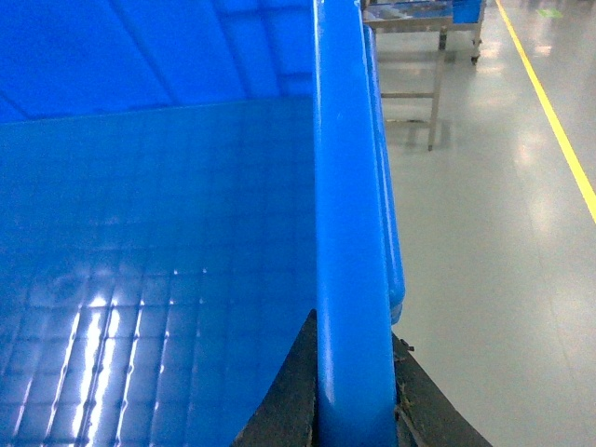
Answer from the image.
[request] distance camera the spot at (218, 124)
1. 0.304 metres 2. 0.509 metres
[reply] 1. 0.304 metres
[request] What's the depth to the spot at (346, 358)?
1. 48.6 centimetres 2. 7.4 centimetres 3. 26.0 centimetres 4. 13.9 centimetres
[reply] 2. 7.4 centimetres
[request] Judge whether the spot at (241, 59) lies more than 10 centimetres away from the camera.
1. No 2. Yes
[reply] 2. Yes
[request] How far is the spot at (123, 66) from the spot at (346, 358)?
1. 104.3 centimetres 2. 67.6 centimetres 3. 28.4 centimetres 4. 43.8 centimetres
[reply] 3. 28.4 centimetres
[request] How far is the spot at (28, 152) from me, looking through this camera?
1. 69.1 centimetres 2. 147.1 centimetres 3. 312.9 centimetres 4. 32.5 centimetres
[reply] 4. 32.5 centimetres
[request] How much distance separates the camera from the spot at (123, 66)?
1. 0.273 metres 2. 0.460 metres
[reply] 1. 0.273 metres
